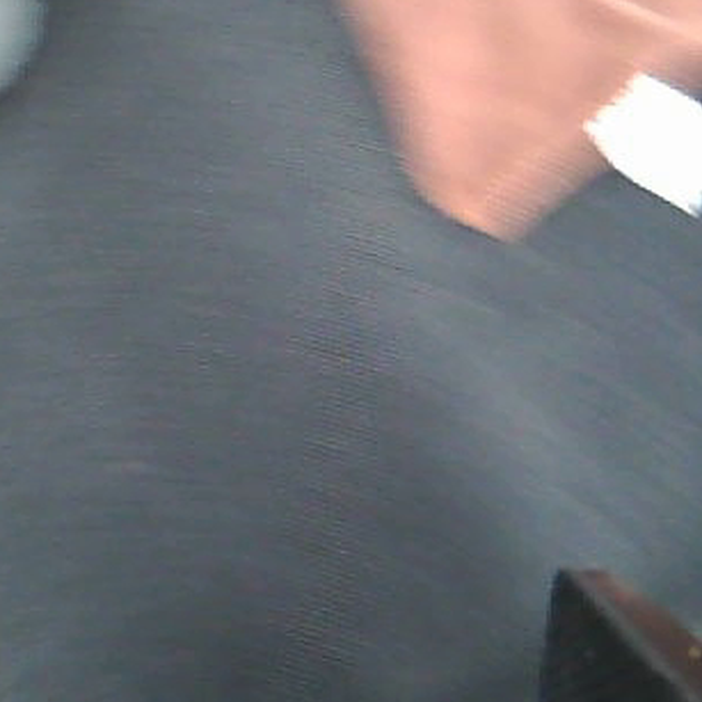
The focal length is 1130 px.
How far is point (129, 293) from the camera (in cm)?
33.8
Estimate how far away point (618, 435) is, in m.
0.323
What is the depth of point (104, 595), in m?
0.313
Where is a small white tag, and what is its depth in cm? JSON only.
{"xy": [657, 133], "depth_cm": 34.4}
